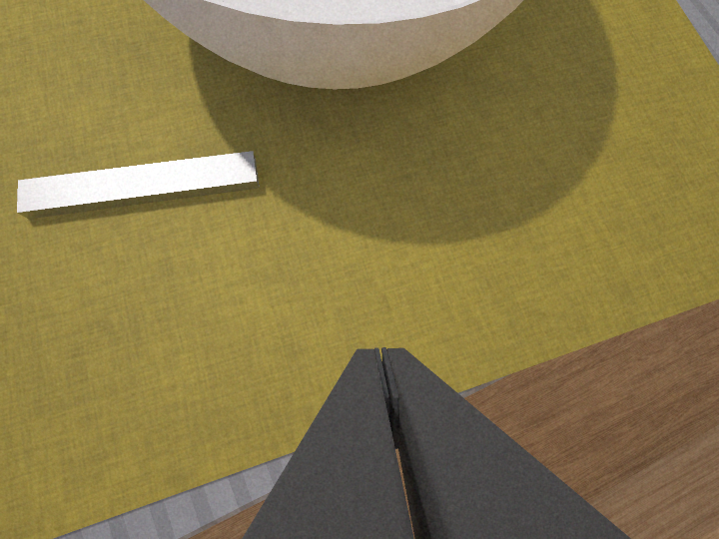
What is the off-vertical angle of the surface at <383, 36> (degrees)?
6°.
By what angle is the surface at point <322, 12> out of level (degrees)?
0°.
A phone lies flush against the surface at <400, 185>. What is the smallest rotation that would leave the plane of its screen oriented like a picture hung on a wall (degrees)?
90°.
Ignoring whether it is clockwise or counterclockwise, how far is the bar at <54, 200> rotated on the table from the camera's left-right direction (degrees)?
10°.
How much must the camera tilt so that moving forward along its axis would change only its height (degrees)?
16°.
